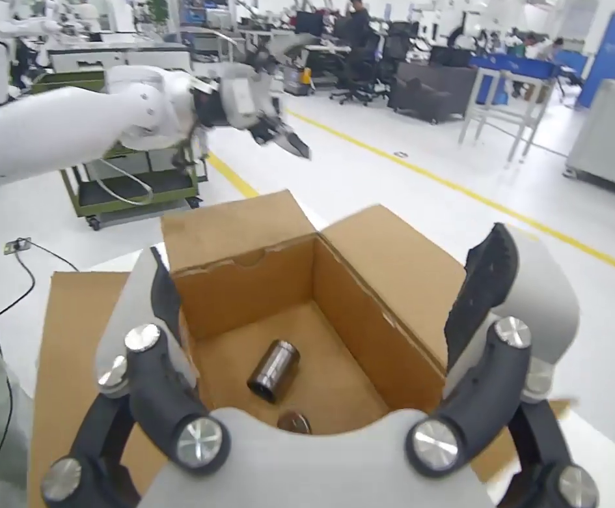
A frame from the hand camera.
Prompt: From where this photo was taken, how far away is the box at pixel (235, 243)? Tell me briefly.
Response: The distance between the lens and the box at pixel (235, 243) is 0.472 metres.

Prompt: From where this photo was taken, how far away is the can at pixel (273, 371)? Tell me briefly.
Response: The distance between the lens and the can at pixel (273, 371) is 0.445 metres.

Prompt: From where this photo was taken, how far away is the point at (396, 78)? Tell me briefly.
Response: The distance between the lens and the point at (396, 78) is 3.588 metres.

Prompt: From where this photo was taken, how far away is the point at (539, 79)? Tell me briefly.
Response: The distance between the lens and the point at (539, 79) is 2.258 metres.

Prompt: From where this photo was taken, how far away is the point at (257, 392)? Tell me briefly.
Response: The distance between the lens and the point at (257, 392) is 0.454 metres.

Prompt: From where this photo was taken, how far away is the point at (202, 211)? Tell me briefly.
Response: The distance between the lens and the point at (202, 211) is 0.520 metres.

